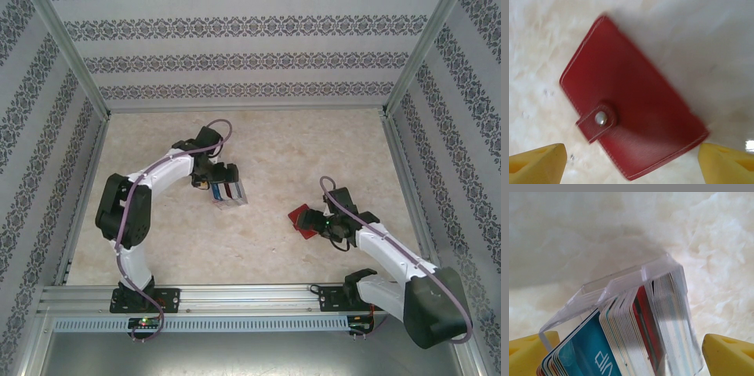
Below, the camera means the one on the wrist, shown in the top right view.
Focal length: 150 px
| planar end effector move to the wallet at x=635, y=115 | 0.00 meters to the right, 0.01 meters up. |
